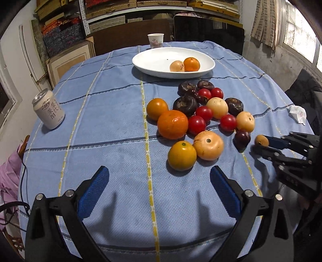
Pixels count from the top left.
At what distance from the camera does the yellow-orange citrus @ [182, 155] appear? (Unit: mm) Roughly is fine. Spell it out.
one hundred forty-two millimetres

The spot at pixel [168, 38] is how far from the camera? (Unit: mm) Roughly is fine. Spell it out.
one thousand fifty-nine millimetres

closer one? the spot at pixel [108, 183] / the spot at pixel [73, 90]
the spot at pixel [108, 183]

